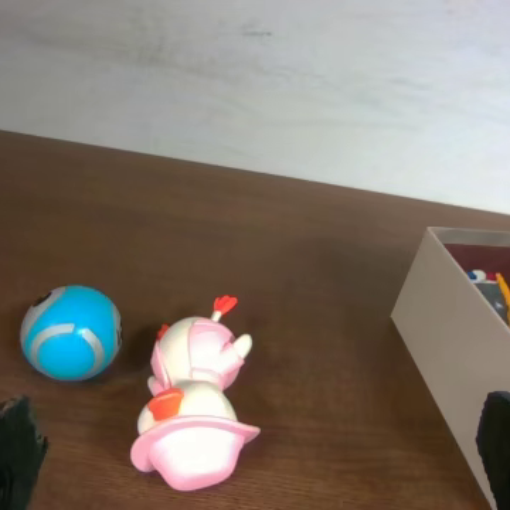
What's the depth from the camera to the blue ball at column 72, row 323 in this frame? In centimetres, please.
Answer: 26.4 cm
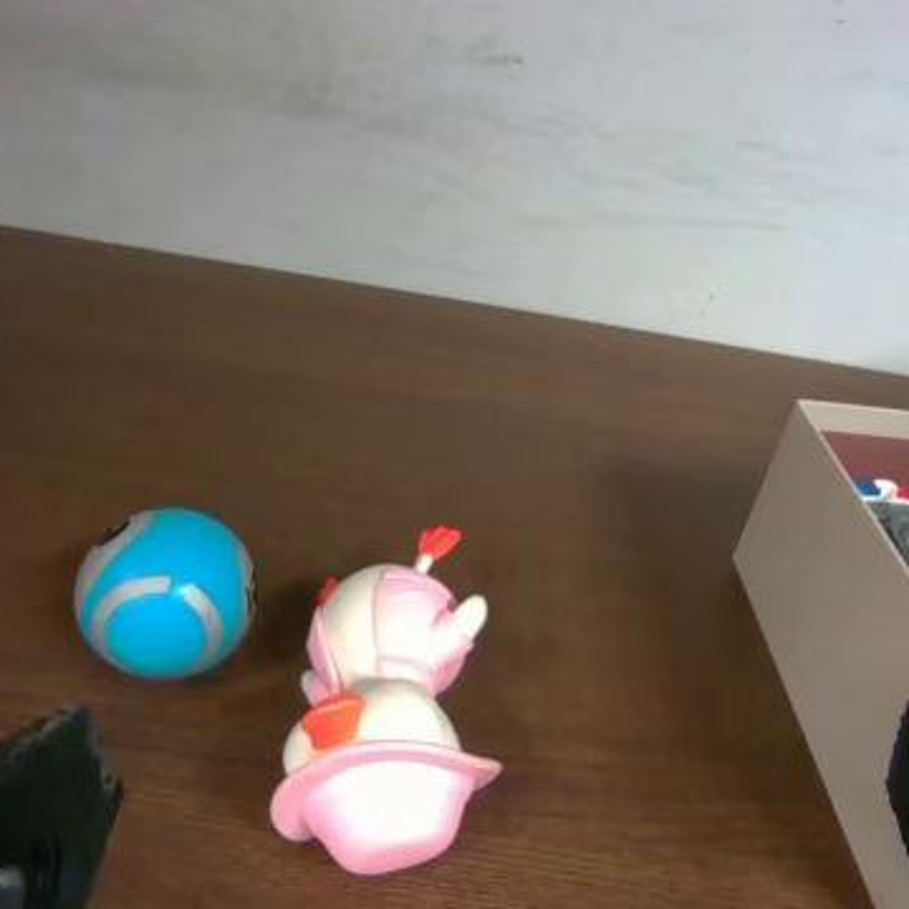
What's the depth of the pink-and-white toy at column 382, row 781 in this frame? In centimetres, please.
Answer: 22.7 cm
